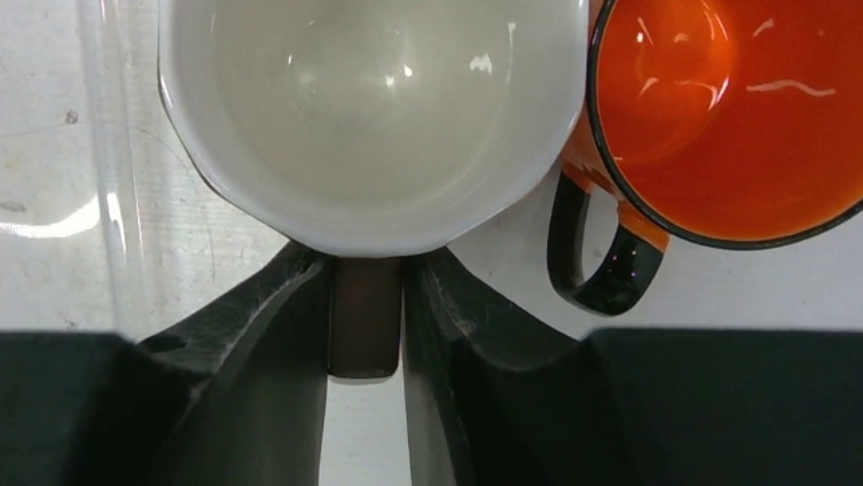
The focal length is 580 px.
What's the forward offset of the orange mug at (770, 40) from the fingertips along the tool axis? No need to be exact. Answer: Something like 7 cm.
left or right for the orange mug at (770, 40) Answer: The answer is right.
